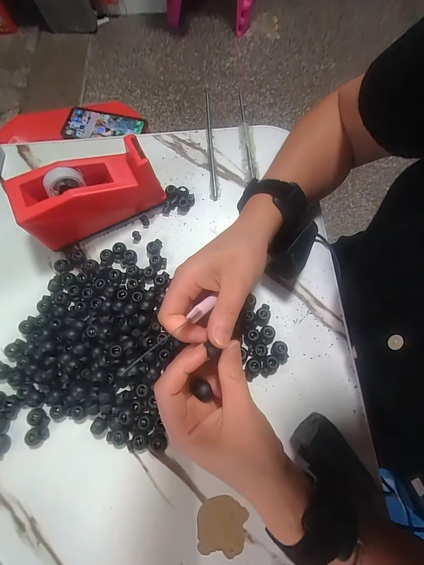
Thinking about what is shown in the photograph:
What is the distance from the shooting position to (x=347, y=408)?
26.7 cm

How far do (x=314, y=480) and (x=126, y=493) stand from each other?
170 millimetres

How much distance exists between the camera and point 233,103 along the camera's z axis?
1338 mm

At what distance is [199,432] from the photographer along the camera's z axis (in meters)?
0.184

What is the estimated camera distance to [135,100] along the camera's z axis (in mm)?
1287

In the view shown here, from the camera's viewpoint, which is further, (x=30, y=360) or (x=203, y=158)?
(x=203, y=158)

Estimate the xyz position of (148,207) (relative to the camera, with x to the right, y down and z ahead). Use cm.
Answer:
(-7.8, -9.2, 33.0)

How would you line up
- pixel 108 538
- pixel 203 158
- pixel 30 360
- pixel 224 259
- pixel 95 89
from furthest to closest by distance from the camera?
pixel 95 89 > pixel 203 158 > pixel 30 360 > pixel 108 538 > pixel 224 259

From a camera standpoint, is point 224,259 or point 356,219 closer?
point 224,259

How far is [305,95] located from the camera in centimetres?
137.8

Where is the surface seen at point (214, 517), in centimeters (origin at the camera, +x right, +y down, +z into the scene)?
(0.3, 21.1, 24.1)

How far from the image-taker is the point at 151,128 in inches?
47.82

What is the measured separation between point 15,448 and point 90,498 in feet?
0.291

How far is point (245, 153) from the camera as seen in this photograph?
1.180 feet

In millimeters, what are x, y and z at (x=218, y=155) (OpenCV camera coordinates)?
(8, -171, 363)

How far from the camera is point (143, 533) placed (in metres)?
0.236

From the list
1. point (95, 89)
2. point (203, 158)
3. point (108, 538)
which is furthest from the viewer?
point (95, 89)

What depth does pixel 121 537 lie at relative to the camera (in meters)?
0.237

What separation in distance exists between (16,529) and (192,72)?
170.0cm

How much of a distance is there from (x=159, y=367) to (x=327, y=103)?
0.344 m

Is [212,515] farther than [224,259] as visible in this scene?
Yes

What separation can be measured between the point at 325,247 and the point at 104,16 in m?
1.671

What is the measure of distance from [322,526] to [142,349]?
0.634 feet
